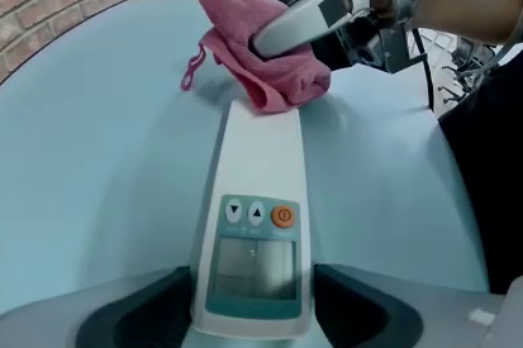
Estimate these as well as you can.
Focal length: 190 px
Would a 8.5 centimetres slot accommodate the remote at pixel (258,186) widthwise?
Yes.
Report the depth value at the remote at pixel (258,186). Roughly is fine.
Approximately 11 centimetres.
